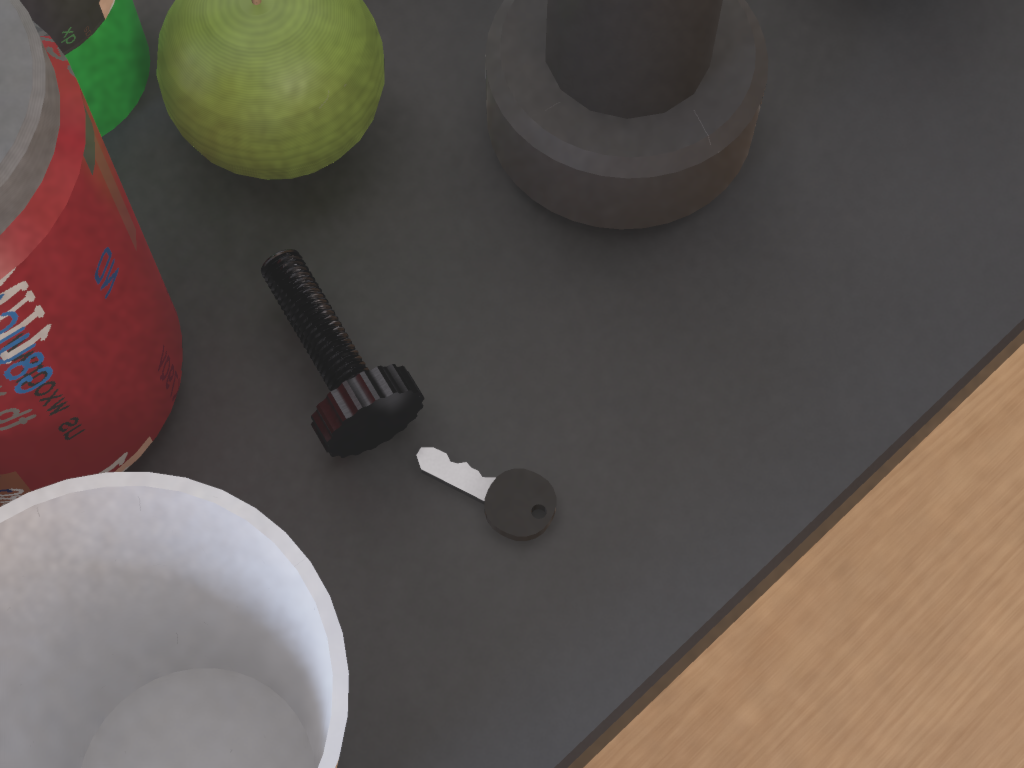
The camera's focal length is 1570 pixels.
closer to camera: the point at column 113, row 641 or the point at column 757, row 48?
The point at column 113, row 641, I think.
What's the camera's distance to the bolt at column 355, row 390 in inches?
About 15.4 inches.
Tell me how far it is between the point at column 103, row 56 and the point at column 757, row 48. (in inches)
I get 7.1 inches.
